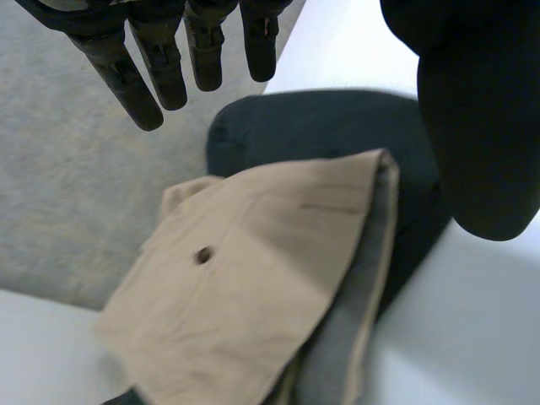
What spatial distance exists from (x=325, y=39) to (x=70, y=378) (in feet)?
1.90

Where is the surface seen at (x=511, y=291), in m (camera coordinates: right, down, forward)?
(0.105, 0.038, 0.143)

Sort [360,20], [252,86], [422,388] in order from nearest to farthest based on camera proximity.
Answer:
[422,388] → [360,20] → [252,86]

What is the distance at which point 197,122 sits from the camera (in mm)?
527

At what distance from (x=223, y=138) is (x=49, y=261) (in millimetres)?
316

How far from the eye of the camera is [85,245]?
0.50 meters

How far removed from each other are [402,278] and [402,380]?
0.176ft

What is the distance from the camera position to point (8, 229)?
1.465 ft

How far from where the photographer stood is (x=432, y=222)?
18.9cm

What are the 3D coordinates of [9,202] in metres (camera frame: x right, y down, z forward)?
(-0.350, -0.004, 0.440)

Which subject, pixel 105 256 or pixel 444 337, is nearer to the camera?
pixel 444 337

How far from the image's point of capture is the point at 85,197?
480 mm

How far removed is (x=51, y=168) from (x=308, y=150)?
37.3 centimetres

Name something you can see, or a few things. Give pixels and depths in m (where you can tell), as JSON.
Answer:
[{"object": "dark cloth", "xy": [337, 126], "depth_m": 0.276}, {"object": "tan garment", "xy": [245, 288]}]

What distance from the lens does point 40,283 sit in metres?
0.49

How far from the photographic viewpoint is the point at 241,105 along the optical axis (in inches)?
16.74

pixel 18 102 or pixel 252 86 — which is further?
pixel 252 86

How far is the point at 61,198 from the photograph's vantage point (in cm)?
46.6
